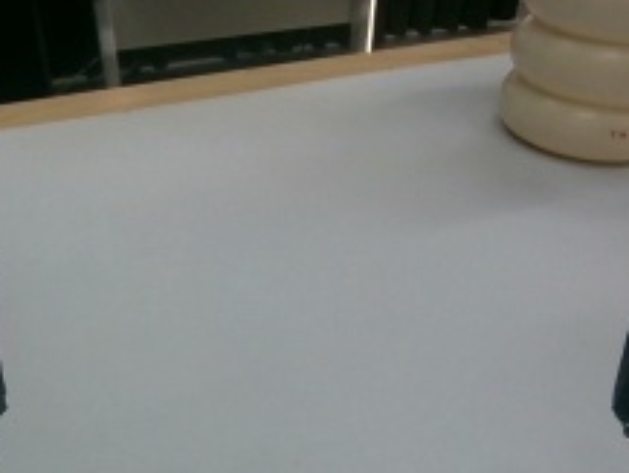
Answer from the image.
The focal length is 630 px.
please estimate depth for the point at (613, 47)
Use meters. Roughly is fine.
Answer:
Estimated at 0.34 m.
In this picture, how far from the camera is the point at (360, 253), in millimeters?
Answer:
Looks like 287 mm.
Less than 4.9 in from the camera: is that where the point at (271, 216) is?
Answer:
No
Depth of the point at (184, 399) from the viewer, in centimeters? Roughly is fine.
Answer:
I'd say 21 cm.
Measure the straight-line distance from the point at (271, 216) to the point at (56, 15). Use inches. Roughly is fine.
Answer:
The distance is about 61 in.
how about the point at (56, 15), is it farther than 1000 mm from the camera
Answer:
Yes
